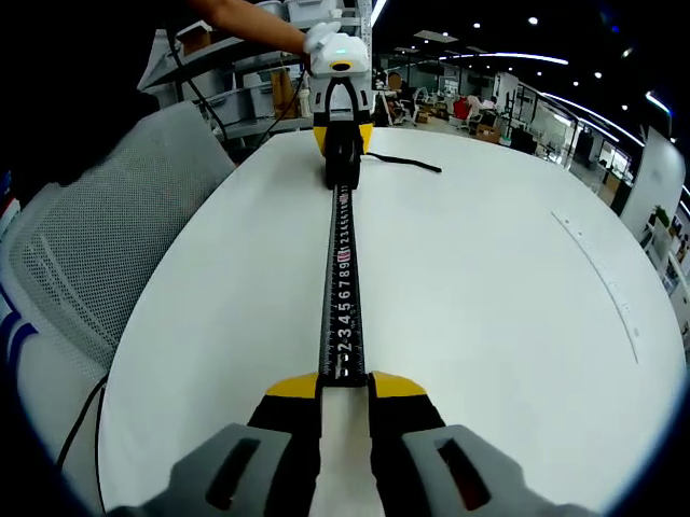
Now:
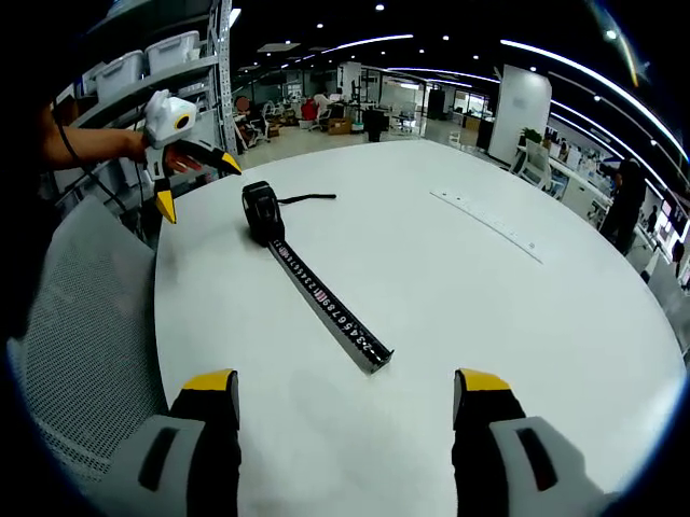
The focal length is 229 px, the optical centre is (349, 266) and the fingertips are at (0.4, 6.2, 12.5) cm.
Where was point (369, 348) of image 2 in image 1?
[345, 351]
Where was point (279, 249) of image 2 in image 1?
[342, 194]
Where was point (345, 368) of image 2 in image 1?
[308, 357]
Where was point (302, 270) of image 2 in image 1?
[346, 222]
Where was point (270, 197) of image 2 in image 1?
[351, 132]
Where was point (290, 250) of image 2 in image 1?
[350, 198]
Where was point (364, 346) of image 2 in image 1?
[342, 344]
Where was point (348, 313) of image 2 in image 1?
[356, 292]
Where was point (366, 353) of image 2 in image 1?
[333, 355]
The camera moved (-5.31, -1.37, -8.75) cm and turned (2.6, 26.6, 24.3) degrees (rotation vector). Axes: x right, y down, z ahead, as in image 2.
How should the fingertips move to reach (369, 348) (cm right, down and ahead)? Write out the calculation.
Match in image 1: (345, 351)
Lens distortion: small
Corrected for the turn = (345, 351) rotated by (-2.6, -26.6, -24.3) degrees = (276, 388)
Parallax in x = 276 - 369 = -93 px
Pixels from centre = 276 - 349 = -73 px
Depth = (focal length * move right - pixels from centre * move ahead) / parallax = (229 * (-5.31) - (-73) * (-8.75)) / (-93) = (-1215.99 - 638.75) / (-93) = -1854.74 / (-93) = 19.9 cm
Right of the camera ≈ 1.9 cm
Down from the camera ≈ 7.6 cm
From the fingertips = (right, down, depth) - fingertips = (1.9, 7.6, 19.9) - (0.4, 6.2, 12.5) = (1.5, 1.4, 7.4) cm
Between the fingers? no
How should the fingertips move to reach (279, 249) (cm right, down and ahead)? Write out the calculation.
Match in image 1: (342, 194)
Lens distortion: small
Corrected for the turn = (342, 194) rotated by (-2.6, -26.6, -24.3) degrees = (196, 230)
Parallax in x = 196 - 279 = -83 px
Pixels from centre = 196 - 349 = -153 px
Depth = (focal length * move right - pixels from centre * move ahead) / parallax = (229 * (-5.31) - (-153) * (-8.75)) / (-83) = (-1215.99 - 1338.75) / (-83) = -2554.74 / (-83) = 30.8 cm
Right of the camera ≈ -9.7 cm
Down from the camera ≈ -2.4 cm
From the fingertips = (right, down, depth) - fingertips = (-9.7, -2.4, 30.8) - (0.4, 6.2, 12.5) = (-10.1, -8.6, 18.3) cm
Between the fingers? no
